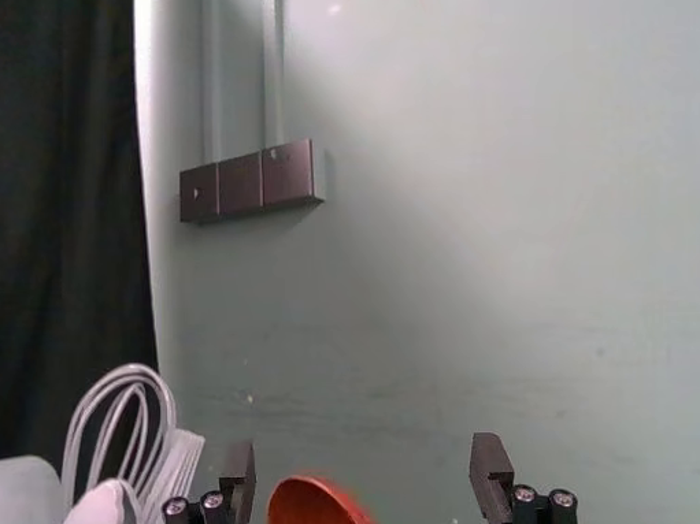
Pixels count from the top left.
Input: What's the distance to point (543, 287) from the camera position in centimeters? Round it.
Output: 66
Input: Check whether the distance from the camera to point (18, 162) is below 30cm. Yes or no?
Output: No.
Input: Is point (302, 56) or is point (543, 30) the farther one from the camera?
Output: point (302, 56)
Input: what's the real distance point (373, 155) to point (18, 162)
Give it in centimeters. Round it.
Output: 54
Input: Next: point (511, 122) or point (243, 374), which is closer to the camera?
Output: point (511, 122)
